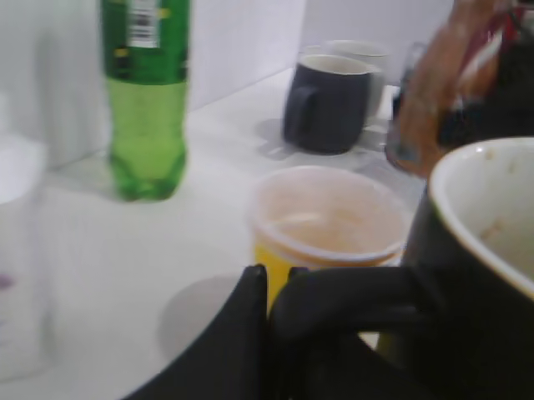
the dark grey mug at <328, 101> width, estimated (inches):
3.5
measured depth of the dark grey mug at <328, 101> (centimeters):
39.8
